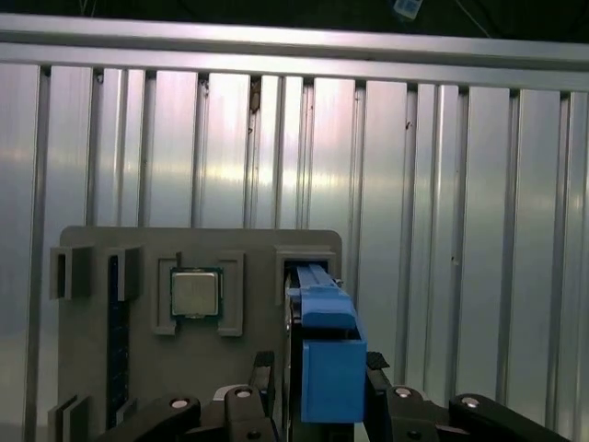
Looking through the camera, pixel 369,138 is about 0.278 metres away.
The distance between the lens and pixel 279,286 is 0.234 metres.
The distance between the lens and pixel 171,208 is 0.275 metres.
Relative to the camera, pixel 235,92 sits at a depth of 0.277 metres.
